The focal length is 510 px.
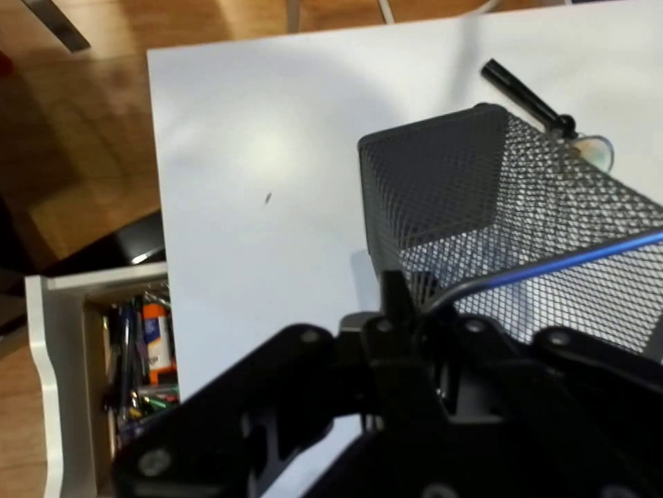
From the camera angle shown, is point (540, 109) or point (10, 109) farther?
point (10, 109)

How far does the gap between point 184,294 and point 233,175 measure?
78 mm

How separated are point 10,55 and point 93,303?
77.9 cm

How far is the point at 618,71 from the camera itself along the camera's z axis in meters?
0.343

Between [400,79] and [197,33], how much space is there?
3.113ft

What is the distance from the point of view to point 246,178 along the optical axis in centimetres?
30.7

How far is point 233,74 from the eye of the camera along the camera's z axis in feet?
1.046

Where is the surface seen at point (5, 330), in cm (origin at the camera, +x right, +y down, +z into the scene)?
(-59.1, 14.8, 89.8)

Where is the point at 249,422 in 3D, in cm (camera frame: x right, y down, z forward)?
(-1.5, 3.2, 9.4)

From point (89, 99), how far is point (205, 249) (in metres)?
0.961

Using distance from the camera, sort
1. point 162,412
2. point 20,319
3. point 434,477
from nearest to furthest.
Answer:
point 434,477 < point 162,412 < point 20,319

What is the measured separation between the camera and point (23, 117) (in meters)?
1.062

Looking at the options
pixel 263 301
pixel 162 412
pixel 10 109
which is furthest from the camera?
pixel 10 109

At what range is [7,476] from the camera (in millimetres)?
977

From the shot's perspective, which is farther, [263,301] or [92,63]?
[92,63]

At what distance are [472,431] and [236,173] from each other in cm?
24.3

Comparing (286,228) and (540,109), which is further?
(540,109)

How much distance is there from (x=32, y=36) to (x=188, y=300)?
110.0cm

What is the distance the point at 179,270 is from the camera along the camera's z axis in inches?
11.58

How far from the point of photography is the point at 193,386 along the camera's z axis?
0.284 metres

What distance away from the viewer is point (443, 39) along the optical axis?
336 millimetres

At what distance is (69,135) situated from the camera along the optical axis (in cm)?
106.9

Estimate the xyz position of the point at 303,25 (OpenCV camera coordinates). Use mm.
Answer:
(-65, -514, 1166)
